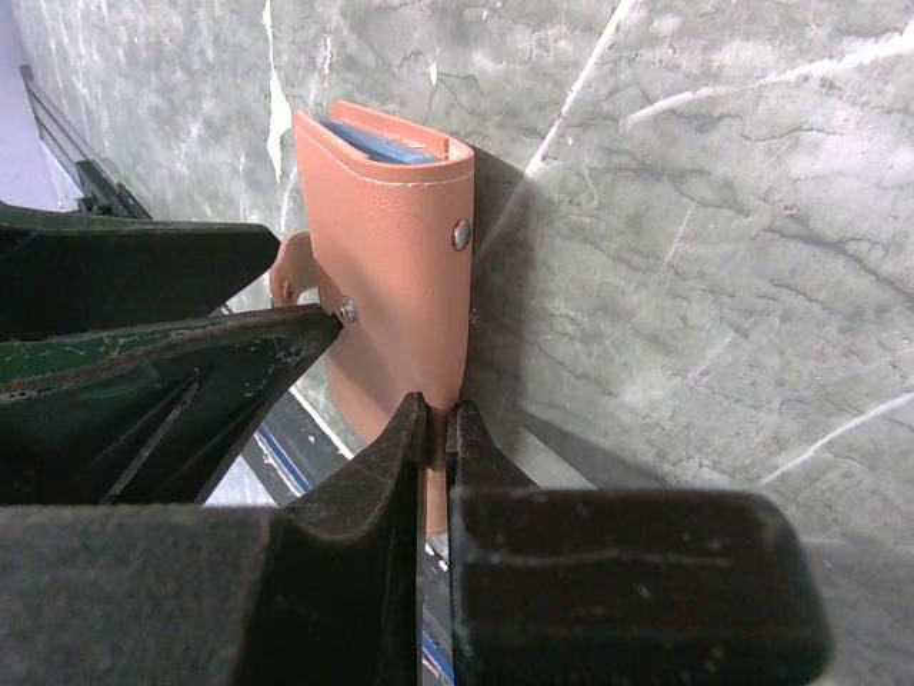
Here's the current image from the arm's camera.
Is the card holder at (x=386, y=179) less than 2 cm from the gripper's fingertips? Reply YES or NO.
NO
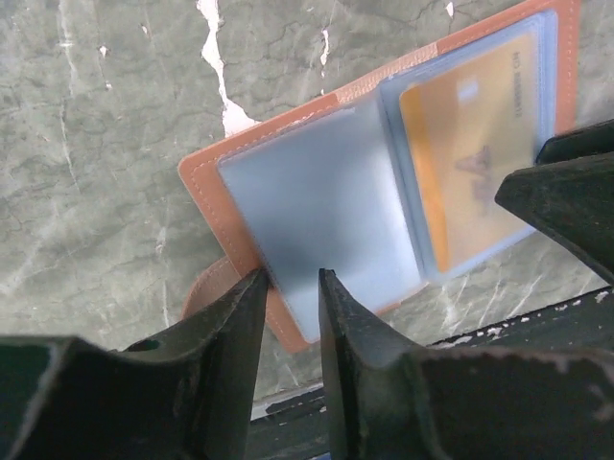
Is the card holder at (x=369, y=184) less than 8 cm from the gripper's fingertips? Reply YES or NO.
YES
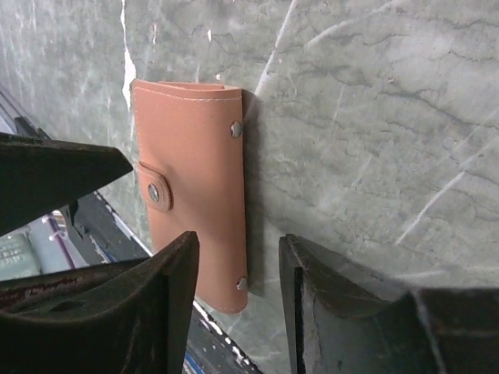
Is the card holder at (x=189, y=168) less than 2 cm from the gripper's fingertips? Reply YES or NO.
NO
